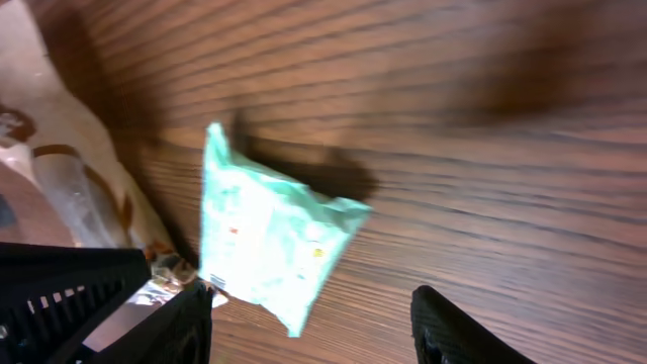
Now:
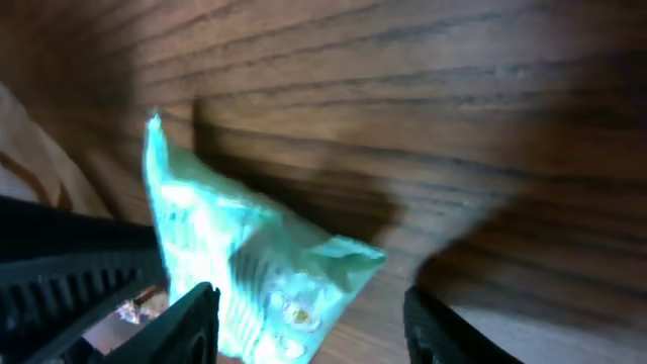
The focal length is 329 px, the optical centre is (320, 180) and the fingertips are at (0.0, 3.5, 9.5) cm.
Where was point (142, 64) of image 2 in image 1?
[197, 94]
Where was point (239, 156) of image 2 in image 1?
[268, 155]
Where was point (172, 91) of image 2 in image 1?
[219, 114]
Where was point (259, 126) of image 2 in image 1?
[283, 137]
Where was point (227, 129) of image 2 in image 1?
[260, 139]
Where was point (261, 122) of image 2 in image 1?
[284, 134]
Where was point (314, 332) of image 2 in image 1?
[325, 264]
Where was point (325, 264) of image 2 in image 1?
[332, 215]
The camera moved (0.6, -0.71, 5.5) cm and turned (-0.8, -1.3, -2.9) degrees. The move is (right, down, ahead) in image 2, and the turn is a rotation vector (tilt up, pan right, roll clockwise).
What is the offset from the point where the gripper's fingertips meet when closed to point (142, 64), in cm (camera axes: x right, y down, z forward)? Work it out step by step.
In image 1: (197, 94)
Lens distortion: small
Corrected for the turn = (197, 94) rotated by (0.8, 1.3, 2.9) degrees = (210, 84)
Disparity in x = 210 - 142 = 68 px
Pixels from centre = 210 - 320 = -110 px
Depth = (focal length * move right - pixels from centre * move ahead) / disparity = (329 * 0.6 - (-110) * 5.5) / 68 = (197.4 - (-605)) / 68 = 802.4 / 68 = 11.8 cm
Right of the camera = (x - centre x) * depth / focal length = (142 - 320) * 11.8 / 329 = -6.4 cm
Down from the camera = (y - centre y) * depth / focal length = (64 - 180) * 11.8 / 329 = -4.2 cm
Offset = (right, down, depth) - fingertips = (-6.4, -4.2, 11.8) - (0.0, 3.5, 9.5) = (-6.4, -7.7, 2.3) cm
If I closed now, would that point be between the fingertips? no
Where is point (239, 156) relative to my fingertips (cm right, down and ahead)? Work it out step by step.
In image 1: (268, 155)
Lens distortion: small
Corrected for the turn = (268, 155) rotated by (0.8, 1.3, 2.9) degrees = (277, 148)
Disparity in x = 277 - 239 = 38 px
Pixels from centre = 277 - 320 = -43 px
Depth = (focal length * move right - pixels from centre * move ahead) / disparity = (329 * 0.6 - (-43) * 5.5) / 38 = (197.4 - (-236.5)) / 38 = 433.9 / 38 = 11.4 cm
Right of the camera = (x - centre x) * depth / focal length = (239 - 320) * 11.4 / 329 = -2.8 cm
Down from the camera = (y - centre y) * depth / focal length = (156 - 180) * 11.4 / 329 = -0.8 cm
Offset = (right, down, depth) - fingertips = (-2.8, -0.8, 11.4) - (0.0, 3.5, 9.5) = (-2.8, -4.3, 1.9) cm
If I closed now, would that point be between the fingertips? no
